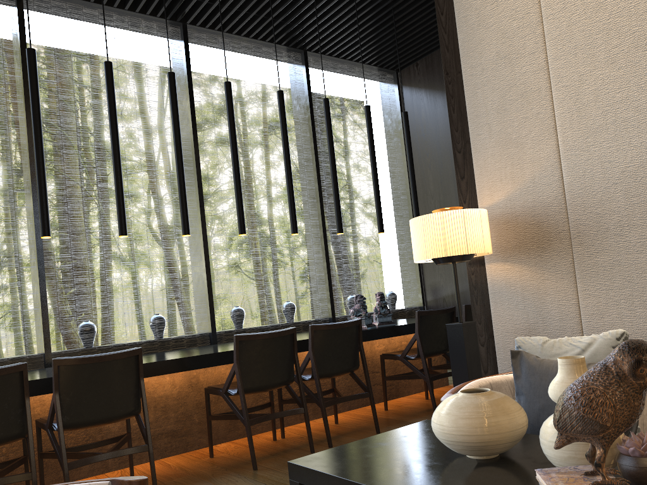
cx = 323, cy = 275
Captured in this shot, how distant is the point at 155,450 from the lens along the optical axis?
3884mm

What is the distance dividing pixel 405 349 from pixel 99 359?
2.46m

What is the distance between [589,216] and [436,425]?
58.3 inches

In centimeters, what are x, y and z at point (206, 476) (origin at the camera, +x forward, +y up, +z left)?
(336, -121, 70)

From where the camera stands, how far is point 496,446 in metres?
1.36

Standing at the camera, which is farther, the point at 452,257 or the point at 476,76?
the point at 476,76

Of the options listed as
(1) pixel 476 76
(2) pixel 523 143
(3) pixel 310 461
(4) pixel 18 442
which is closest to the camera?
(3) pixel 310 461

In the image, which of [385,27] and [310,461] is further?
[385,27]

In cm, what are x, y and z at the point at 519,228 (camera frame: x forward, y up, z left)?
(272, 23, -95)

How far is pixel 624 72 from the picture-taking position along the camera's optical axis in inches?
90.2

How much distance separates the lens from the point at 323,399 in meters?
3.99

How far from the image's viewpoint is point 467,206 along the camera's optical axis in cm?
295

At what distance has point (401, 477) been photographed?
1348 millimetres

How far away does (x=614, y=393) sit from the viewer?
1.00 meters

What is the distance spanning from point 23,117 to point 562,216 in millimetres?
4405

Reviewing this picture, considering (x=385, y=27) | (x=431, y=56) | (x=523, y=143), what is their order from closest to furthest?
1. (x=523, y=143)
2. (x=385, y=27)
3. (x=431, y=56)

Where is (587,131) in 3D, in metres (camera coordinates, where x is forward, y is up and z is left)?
(2.43, 0.63, -1.15)

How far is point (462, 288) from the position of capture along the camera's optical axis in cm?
682

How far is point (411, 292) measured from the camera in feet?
23.9

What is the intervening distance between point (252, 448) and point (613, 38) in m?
2.82

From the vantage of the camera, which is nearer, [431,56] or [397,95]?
[431,56]

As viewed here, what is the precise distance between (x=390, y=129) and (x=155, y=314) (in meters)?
3.97

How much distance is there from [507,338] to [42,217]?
296cm
